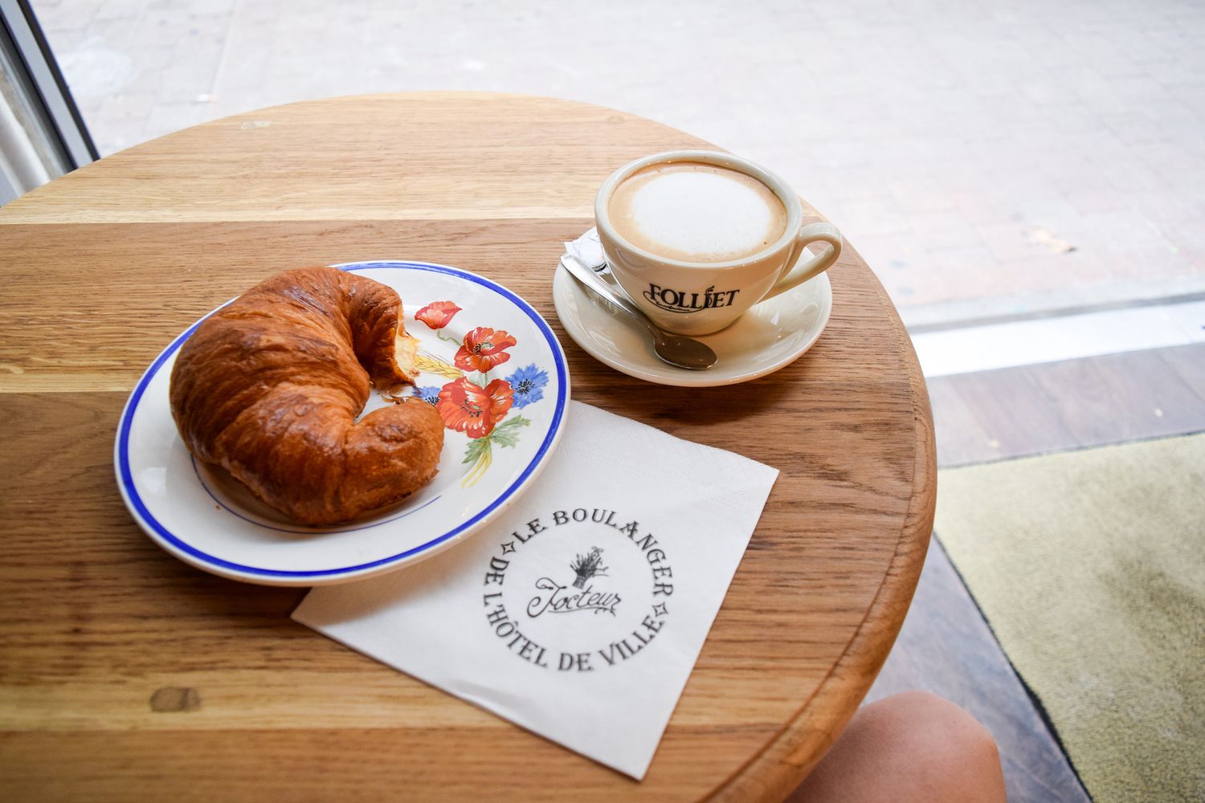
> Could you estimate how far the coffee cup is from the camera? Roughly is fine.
506 millimetres
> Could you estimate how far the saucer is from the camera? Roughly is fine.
533 millimetres
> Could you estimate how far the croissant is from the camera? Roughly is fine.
457 millimetres
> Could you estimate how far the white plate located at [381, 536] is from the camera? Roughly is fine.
433 millimetres
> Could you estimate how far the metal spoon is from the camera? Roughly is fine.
527 millimetres
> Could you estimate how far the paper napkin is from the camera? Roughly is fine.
432 millimetres
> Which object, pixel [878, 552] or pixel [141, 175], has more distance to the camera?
Pixel [141, 175]
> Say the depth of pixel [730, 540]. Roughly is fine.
449 millimetres
